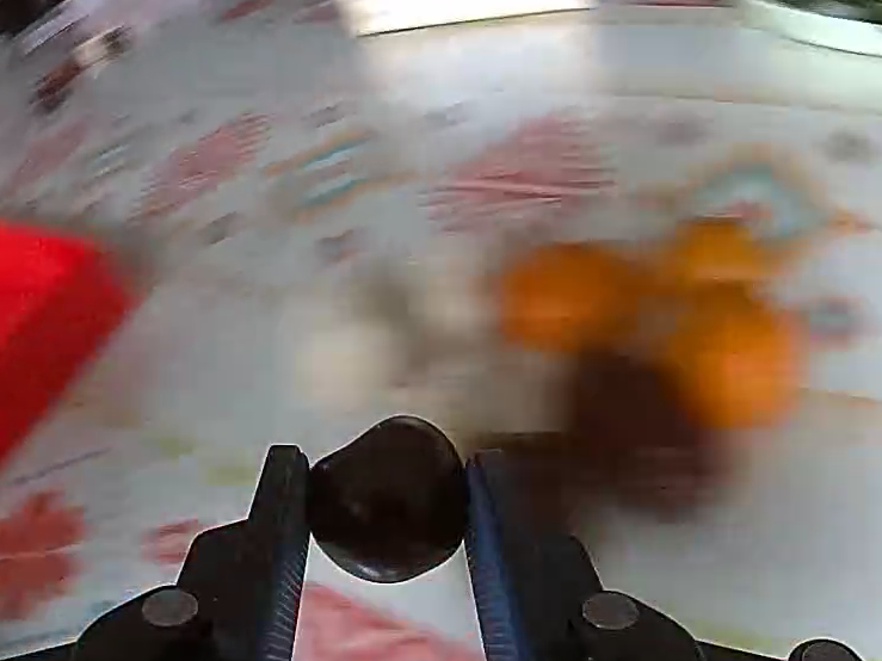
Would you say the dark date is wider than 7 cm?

no

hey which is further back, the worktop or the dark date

the worktop

